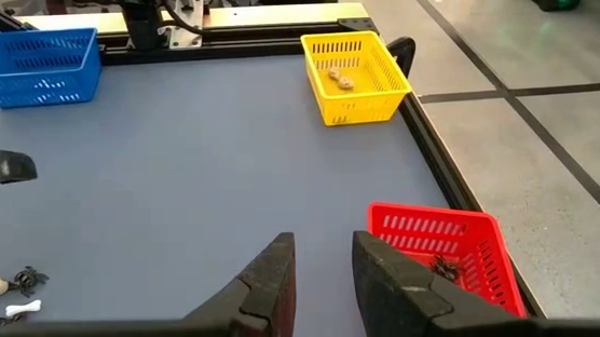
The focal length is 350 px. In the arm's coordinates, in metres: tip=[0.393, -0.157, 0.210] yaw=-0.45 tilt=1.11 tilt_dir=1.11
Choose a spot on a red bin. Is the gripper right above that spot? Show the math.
Red bin: at (442, 259)
Spot straight below the gripper: below the image
Error right in the image ~ 0.142 m
Error up in the image ~ 0.122 m
Image right, in the arm's axes = (cos(yaw), sin(yaw)) = (cos(-0.45), sin(-0.45)) = (0.900, -0.435)
Image up, in the arm's axes = (-sin(yaw), cos(yaw)) = (0.435, 0.900)
Move = error right * image right + error up * image up = 0.142 * (0.900, -0.435) + 0.122 * (0.435, 0.900) = (0.181, 0.048) m
Target = tip + move = (0.393, -0.157) + (0.181, 0.048) = (0.574, -0.109) m
Distance to move = sqrt(0.181**2 + 0.048**2) = 0.187 m
Lined up (within 0.02 m)? 0.187 >= 0.02, so no
